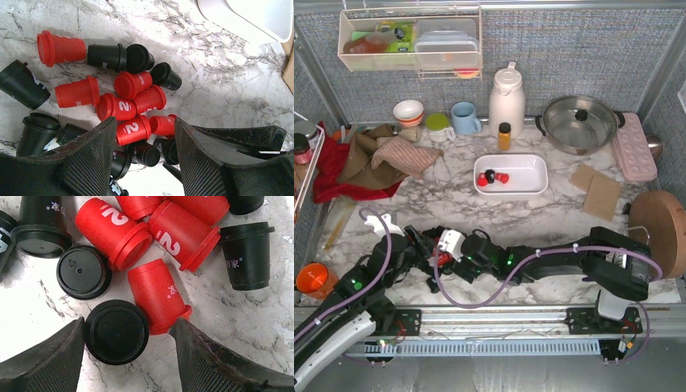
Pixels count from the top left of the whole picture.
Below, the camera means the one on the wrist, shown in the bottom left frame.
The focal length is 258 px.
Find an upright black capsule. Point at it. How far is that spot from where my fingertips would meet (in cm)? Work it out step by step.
Where the fingertips would meet: pixel (124, 326), depth: about 14.9 cm
Upright black capsule: pixel (116, 332), depth: about 13.8 cm
Forward = object depth - fingertip depth = 13.8 - 14.9 = -1.1 cm
Right of the fingertips: about -0.4 cm
Down from the fingertips: about 0.2 cm
Total distance = sqrt(forward^2 + right^2 + down^2) = sqrt((-1.1)^2 + (-0.4)^2 + 0.2^2) = 1.2 cm
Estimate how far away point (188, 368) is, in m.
0.118
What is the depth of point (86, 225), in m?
0.156
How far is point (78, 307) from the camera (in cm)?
17.9
